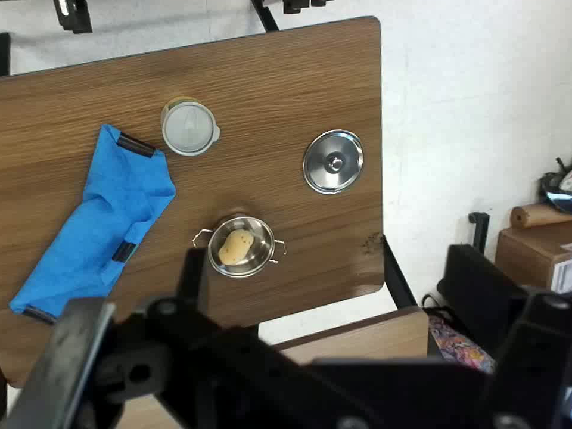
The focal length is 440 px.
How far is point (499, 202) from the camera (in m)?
1.54
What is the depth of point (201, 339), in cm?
9.8
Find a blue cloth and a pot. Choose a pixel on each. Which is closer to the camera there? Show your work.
Blue cloth: at (102, 221), depth: about 57.5 cm
Pot: at (264, 244), depth: about 67.5 cm
Comparison: 57.5 < 67.5
Closer to the camera: blue cloth
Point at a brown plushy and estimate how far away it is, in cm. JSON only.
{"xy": [235, 247], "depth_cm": 65.2}
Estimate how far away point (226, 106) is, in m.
0.59
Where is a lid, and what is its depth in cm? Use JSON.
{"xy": [333, 161], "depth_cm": 65.4}
